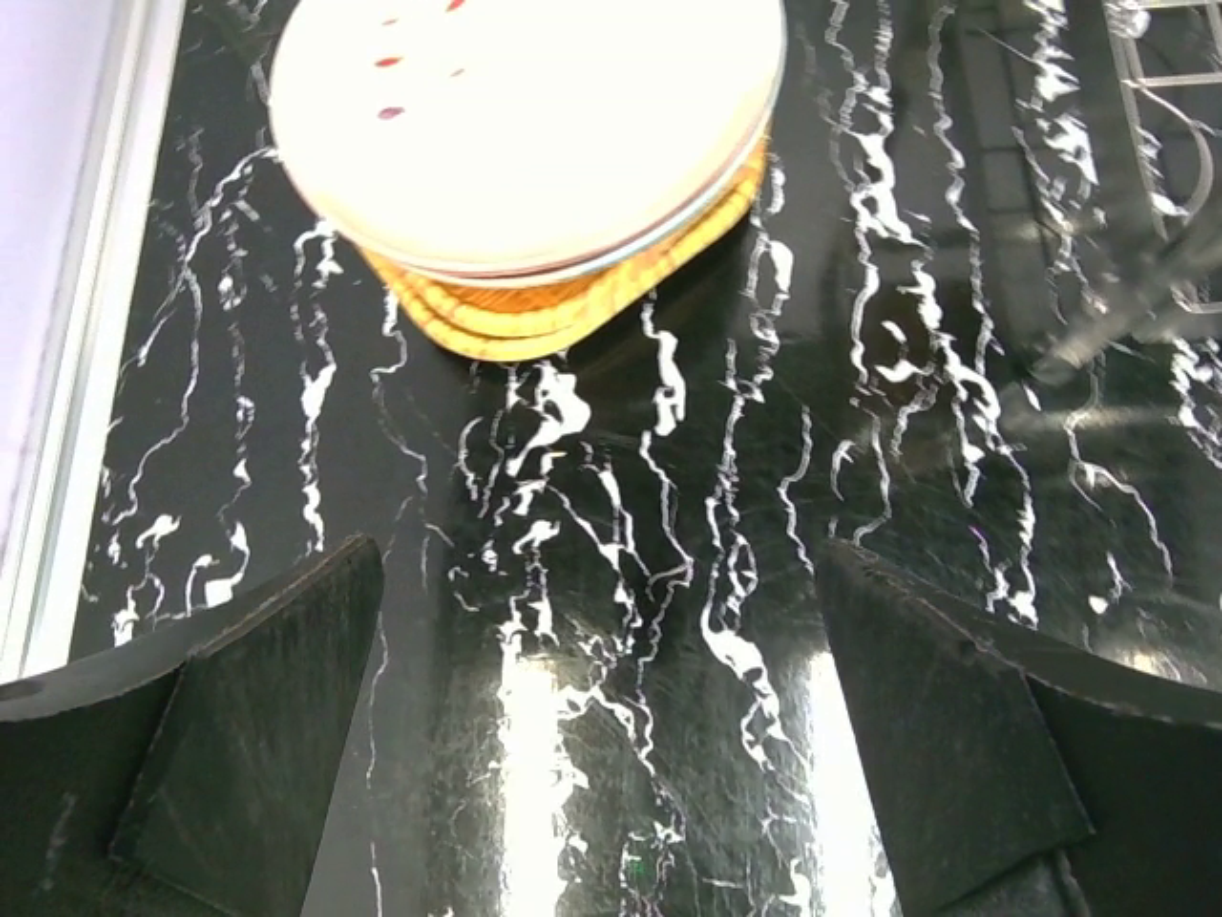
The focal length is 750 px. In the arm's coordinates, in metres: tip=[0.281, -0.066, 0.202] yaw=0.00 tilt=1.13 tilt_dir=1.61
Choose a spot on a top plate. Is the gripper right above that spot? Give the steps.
Top plate: at (464, 134)
Going straight down, the gripper lands at: (645, 620)
Offset right in the image ~ -0.068 m
Offset up in the image ~ 0.187 m
Image right, in the arm's axes = (cos(yaw), sin(yaw)) = (cos(0.00), sin(0.00)) = (1.000, 0.000)
Image up, in the arm's axes = (-sin(yaw), cos(yaw)) = (0.000, 1.000)
Move = offset right * image right + offset up * image up = -0.068 * (1.000, 0.000) + 0.187 * (0.000, 1.000) = (-0.068, 0.187) m
New position = tip + move = (0.281, -0.066) + (-0.068, 0.187) = (0.213, 0.121) m
Distance to move = sqrt((-0.068)**2 + 0.187**2) = 0.199 m
Lined up (within 0.02 m)? 0.199 >= 0.02, so no
